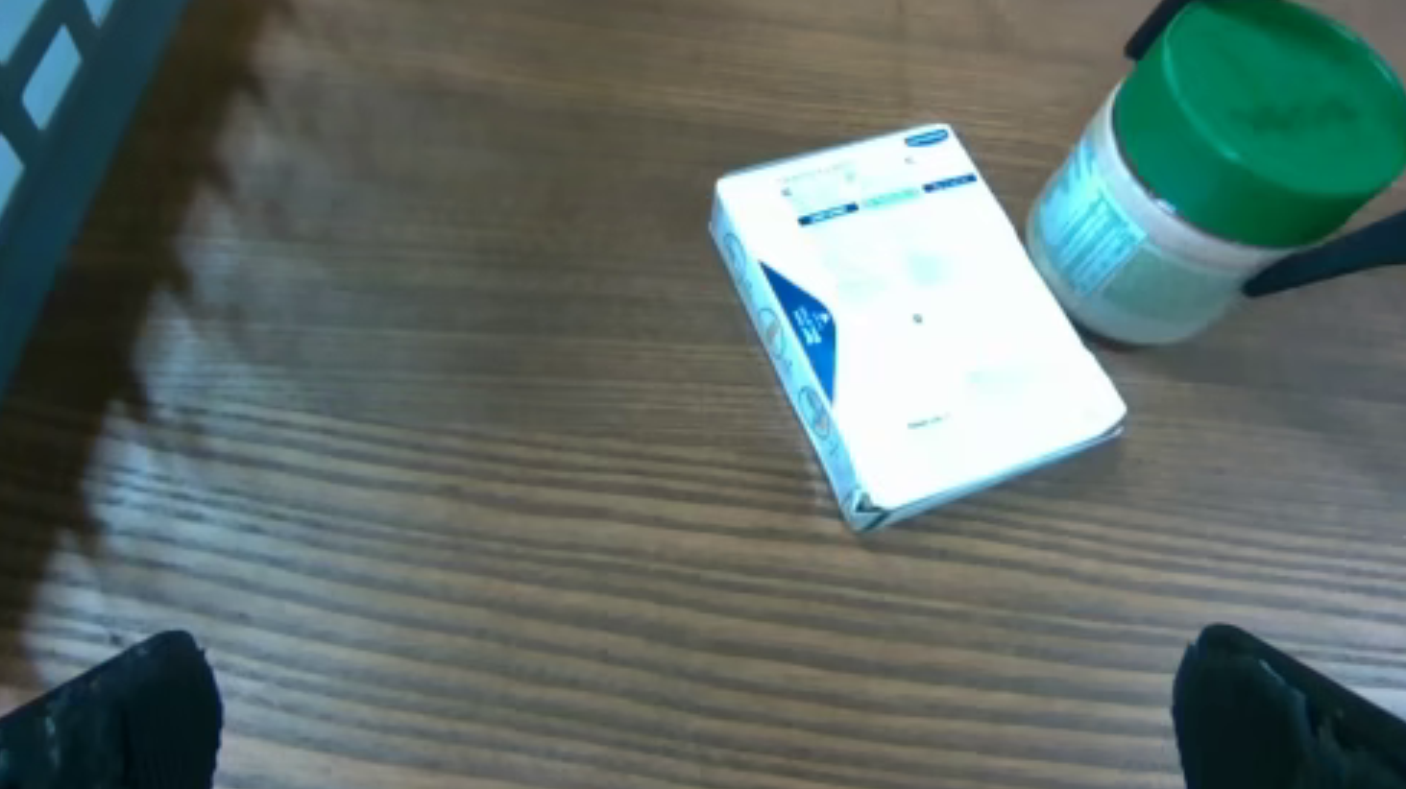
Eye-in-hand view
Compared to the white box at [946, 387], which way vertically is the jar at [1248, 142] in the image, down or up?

up

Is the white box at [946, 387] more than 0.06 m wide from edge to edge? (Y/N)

Y

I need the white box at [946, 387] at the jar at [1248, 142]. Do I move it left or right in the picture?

right

